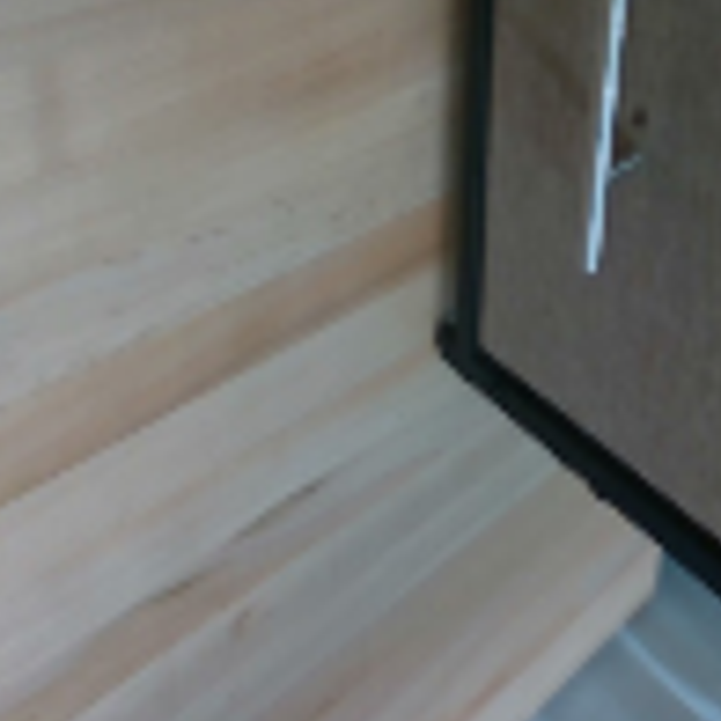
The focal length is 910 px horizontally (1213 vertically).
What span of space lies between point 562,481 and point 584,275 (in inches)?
10.90

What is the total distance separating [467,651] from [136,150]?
41.9 centimetres

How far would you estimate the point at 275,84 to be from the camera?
463 millimetres

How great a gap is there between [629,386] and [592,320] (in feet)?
0.108

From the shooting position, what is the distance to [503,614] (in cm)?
73.1

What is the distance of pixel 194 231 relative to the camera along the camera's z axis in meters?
0.458

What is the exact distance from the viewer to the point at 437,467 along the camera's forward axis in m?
0.628

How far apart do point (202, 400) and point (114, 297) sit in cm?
7.0

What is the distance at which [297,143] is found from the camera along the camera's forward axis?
48.1cm

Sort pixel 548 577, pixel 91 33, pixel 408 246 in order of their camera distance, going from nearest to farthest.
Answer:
pixel 91 33 < pixel 408 246 < pixel 548 577

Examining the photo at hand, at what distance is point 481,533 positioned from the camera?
2.235 ft

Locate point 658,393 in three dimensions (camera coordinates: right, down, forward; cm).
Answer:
(15.2, 1.3, 45.8)

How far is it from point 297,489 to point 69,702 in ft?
0.494

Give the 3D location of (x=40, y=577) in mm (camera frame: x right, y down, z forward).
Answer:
(-157, 80, 459)

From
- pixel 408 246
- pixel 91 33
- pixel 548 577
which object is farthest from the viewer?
pixel 548 577

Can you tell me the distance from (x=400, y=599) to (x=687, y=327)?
0.280 meters

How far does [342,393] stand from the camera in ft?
1.809

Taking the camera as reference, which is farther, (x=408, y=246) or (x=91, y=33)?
(x=408, y=246)

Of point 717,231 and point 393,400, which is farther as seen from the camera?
point 393,400

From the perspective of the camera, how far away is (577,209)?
477 millimetres

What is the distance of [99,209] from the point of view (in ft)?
1.393

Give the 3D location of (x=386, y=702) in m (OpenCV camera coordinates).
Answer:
(0.019, 0.187, 0.665)
